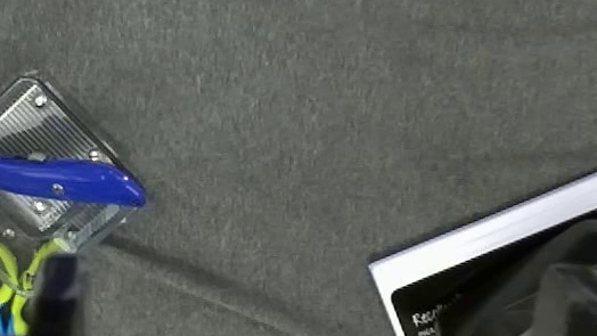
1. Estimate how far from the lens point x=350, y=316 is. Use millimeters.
599
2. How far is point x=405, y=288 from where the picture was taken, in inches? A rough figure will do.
23
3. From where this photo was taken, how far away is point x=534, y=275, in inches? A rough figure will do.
22
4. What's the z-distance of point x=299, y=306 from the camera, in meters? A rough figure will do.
0.59
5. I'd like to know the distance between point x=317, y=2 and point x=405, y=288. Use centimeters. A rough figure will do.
20
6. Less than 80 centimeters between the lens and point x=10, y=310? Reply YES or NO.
YES
